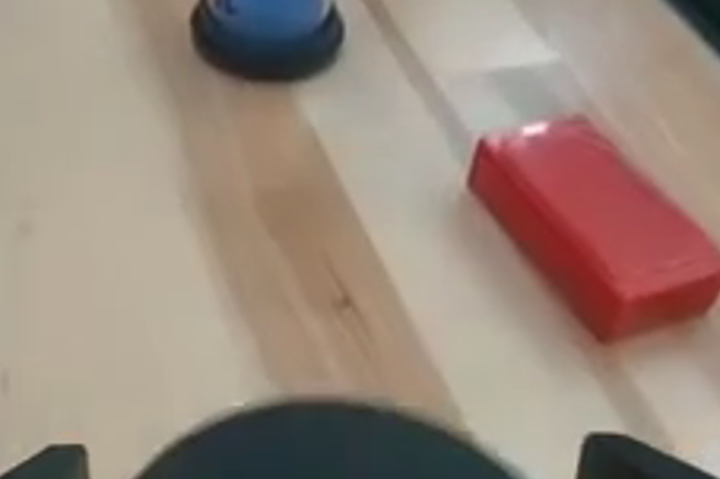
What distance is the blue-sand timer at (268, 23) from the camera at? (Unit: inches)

11.6 inches.

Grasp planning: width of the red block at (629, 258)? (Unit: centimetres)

3.5 centimetres.

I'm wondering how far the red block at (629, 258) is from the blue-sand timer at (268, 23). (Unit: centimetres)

12.3 centimetres.

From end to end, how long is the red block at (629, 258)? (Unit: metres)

0.063 metres.

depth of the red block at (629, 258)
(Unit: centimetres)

24.0 centimetres.

